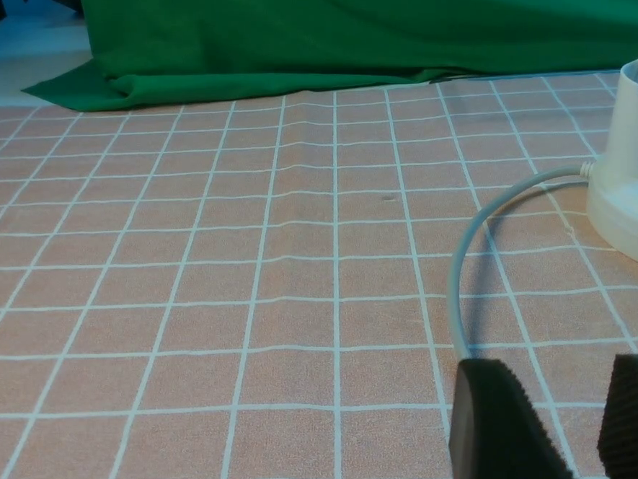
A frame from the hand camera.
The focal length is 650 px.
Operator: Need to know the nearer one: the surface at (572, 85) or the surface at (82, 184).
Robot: surface at (82, 184)
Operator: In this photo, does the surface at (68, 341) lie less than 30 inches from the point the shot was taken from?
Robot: Yes.
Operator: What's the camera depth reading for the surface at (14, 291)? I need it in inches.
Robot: 15.1
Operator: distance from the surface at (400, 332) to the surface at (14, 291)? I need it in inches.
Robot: 9.0
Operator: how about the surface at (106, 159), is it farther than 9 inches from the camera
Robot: Yes.
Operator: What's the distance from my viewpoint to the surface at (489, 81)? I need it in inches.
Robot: 23.1
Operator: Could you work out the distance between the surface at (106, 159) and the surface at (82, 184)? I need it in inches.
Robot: 1.5
